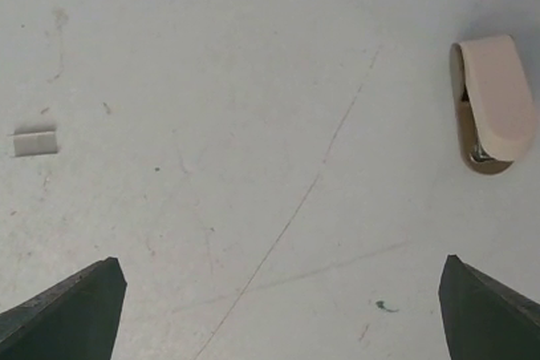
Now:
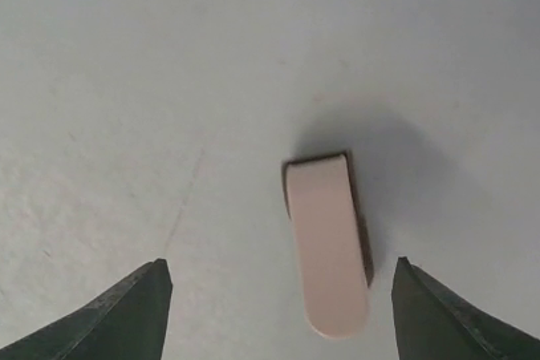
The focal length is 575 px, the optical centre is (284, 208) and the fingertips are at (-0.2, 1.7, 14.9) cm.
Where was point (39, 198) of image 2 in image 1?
[236, 85]
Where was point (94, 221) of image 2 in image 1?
[279, 105]
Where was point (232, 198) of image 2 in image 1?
[401, 86]
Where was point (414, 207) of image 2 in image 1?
out of view
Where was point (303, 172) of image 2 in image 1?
[476, 42]
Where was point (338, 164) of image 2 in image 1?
[506, 38]
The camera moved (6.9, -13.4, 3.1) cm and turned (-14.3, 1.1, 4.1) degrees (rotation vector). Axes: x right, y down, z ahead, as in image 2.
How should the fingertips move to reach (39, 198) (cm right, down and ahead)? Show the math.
In image 1: (236, 85)
Lens distortion: small
Corrected for the turn = (236, 85) rotated by (14.3, -1.1, -4.1) degrees = (205, -73)
Disparity in y = -73 - 198 = -271 px
Pixels from centre = -73 - 208 = -281 px
Depth = (focal length * move down - pixels from centre * move ahead) / disparity = (575 * (-13.4) - (-281) * 3.1) / (-271) = (-7705 - (-871.1)) / (-271) = -6833.9 / (-271) = 25.2 cm
Right of the camera ~ -10.9 cm
Down from the camera ~ -0.4 cm
From the fingertips = (right, down, depth) - fingertips = (-10.9, -0.4, 25.2) - (-0.2, 1.7, 14.9) = (-10.7, -2.1, 10.3) cm
Would closing now pinch that exact spot? no
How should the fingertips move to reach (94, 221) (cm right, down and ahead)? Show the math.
In image 1: (279, 105)
Lens distortion: small
Corrected for the turn = (279, 105) rotated by (14.3, -1.1, -4.1) degrees = (254, -52)
Disparity in y = -52 - 221 = -273 px
Pixels from centre = -52 - 208 = -260 px
Depth = (focal length * move down - pixels from centre * move ahead) / disparity = (575 * (-13.4) - (-260) * 3.1) / (-273) = (-7705 - (-806)) / (-273) = -6899 / (-273) = 25.3 cm
Right of the camera = (x - centre x) * depth / focal length = (94 - 284) * 25.3 / 575 = -8.4 cm
Down from the camera = (y - centre y) * depth / focal length = (221 - 208) * 25.3 / 575 = 0.6 cm
From the fingertips = (right, down, depth) - fingertips = (-8.4, 0.6, 25.3) - (-0.2, 1.7, 14.9) = (-8.2, -1.1, 10.4) cm
Would closing now pinch that exact spot? no
